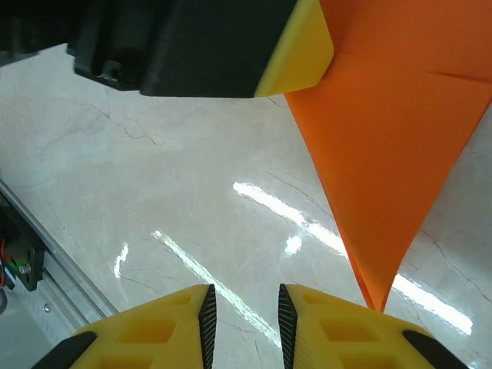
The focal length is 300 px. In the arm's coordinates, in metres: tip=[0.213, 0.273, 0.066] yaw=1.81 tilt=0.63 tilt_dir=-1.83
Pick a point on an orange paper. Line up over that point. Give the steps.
Orange paper: at (400, 100)
Spot straight below the gripper: (314, 242)
Error right in the picture ≈ 0.033 m
Error up in the picture ≈ 0.062 m
Picture right, in the arm's axes = (cos(yaw), sin(yaw)) = (cos(1.81), sin(1.81)) = (-0.237, 0.972)
Picture up, in the arm's axes = (-sin(yaw), cos(yaw)) = (-0.972, -0.237)
Move = error right × picture right + error up × picture up = 0.033 × (-0.237, 0.972) + 0.062 × (-0.972, -0.237) = (-0.068, 0.017) m
New position = tip + move = (0.213, 0.273) + (-0.068, 0.017) = (0.145, 0.290) m
Length of the move = √((-0.068)² + 0.017²) = 0.070 m
Lined up already (within 0.02 m)? 0.070 ≥ 0.02, so no
